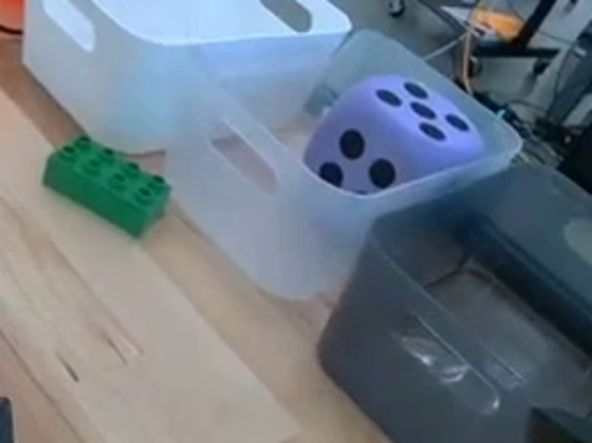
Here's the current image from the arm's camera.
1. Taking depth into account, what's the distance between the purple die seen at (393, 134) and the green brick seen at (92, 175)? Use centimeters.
~17 centimeters.
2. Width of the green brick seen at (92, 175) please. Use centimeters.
~3 centimeters.
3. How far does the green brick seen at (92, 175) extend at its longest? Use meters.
~0.07 meters.
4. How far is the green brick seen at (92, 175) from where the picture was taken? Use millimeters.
~405 millimeters.
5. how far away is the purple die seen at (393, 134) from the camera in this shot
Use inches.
~17 inches.
